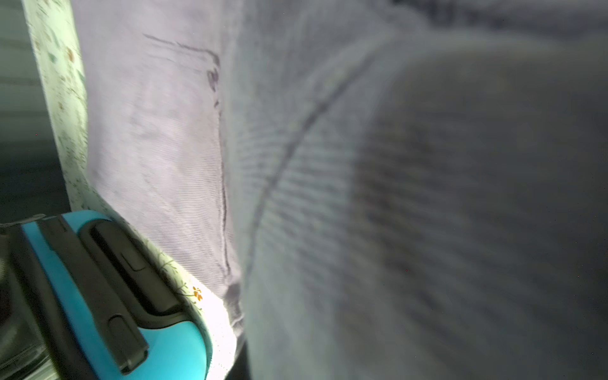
> From where the camera is, is the spot at pixel <42, 106> the more distant one compared to the spot at pixel <172, 291>? Write 1 for yes and 0 for no.
1
> Depth to the spot at pixel <315, 314>, please. In millimetres, please.
67
> What's the 3D distance the spot at pixel <42, 106> to the spot at pixel <92, 290>? In millimetres, please.
424
> Which one's further back, the spot at pixel <58, 153> or the spot at pixel <92, 290>?
spot at pixel <58, 153>
> What is the distance between the camera and the spot at pixel <149, 134>? In millimetres, please.
147
> Depth of the spot at pixel <164, 215> from the viewer? In millimetres, please.
167
